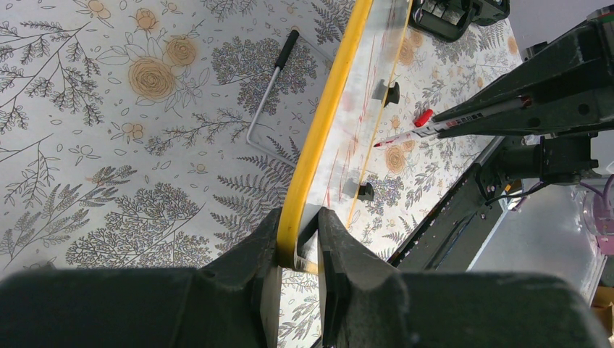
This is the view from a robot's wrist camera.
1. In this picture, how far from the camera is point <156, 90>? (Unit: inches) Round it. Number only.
11
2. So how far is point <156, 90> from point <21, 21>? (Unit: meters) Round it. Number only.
0.10
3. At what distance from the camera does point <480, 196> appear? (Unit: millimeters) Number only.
566
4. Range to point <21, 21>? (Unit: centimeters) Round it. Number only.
24
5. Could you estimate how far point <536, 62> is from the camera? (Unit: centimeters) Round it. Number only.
21
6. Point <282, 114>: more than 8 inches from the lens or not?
Yes
